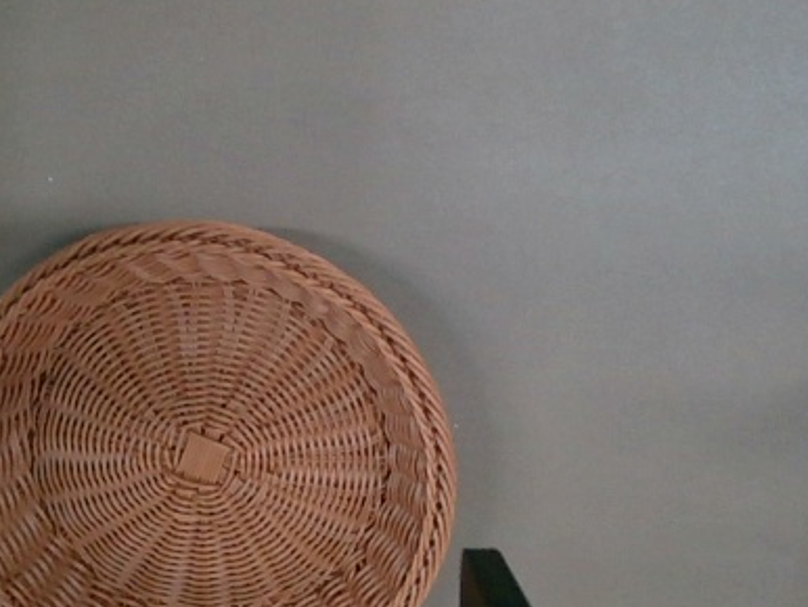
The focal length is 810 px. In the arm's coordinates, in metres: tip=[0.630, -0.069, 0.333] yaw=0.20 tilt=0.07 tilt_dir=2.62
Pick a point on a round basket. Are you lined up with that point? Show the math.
Round basket: at (199, 463)
Where the gripper would land: (338, 320)
Gap right in the image ≈ -0.087 m
Gap up in the image ≈ -0.093 m
Image right, in the arm's axes = (cos(yaw), sin(yaw)) = (cos(0.20), sin(0.20)) = (0.980, 0.199)
Image up, in the arm's axes = (-sin(yaw), cos(yaw)) = (-0.199, 0.980)
Move = gap right * image right + gap up * image up = -0.087 * (0.980, 0.199) + (-0.093) * (-0.199, 0.980) = (-0.067, -0.108) m
Goal = tip + move = (0.630, -0.069) + (-0.067, -0.108) = (0.563, -0.177) m
Distance to move = sqrt((-0.067)^2 + (-0.108)^2) = 0.127 m
Lined up (within 0.02 m)? 0.127 >= 0.02, so no
